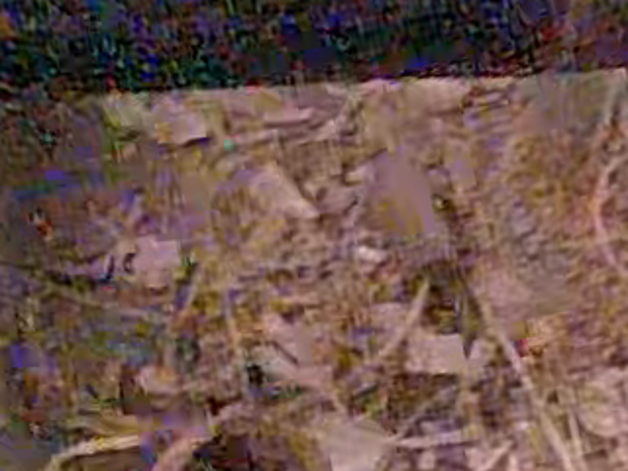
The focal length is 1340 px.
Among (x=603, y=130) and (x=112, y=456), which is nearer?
(x=112, y=456)

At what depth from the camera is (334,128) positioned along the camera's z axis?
35.03 inches

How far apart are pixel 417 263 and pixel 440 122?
0.125 meters

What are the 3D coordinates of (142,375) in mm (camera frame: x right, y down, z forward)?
(-96, 79, 760)

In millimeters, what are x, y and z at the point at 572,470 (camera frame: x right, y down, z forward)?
(139, 127, 713)

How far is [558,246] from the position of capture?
2.720 ft

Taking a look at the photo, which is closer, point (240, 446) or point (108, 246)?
point (240, 446)

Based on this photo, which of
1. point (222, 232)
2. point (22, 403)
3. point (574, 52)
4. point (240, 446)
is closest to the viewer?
point (240, 446)

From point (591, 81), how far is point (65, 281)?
0.388 meters

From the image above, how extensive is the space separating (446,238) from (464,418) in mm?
137

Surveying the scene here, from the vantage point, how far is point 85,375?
2.500ft

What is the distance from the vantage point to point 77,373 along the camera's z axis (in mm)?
762

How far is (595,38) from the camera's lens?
923mm

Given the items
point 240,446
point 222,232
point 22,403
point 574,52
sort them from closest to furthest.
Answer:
point 240,446, point 22,403, point 222,232, point 574,52

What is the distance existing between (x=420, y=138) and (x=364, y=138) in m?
0.038

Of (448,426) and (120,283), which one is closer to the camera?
(448,426)

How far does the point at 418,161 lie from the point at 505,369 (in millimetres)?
175

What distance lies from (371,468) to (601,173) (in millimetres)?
280

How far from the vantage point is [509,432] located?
2.391 feet

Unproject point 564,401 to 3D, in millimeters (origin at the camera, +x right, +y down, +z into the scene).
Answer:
(140, 93, 740)

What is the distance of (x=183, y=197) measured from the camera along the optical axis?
851mm

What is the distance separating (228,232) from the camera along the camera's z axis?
0.830 meters

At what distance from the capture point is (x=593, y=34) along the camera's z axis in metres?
0.922
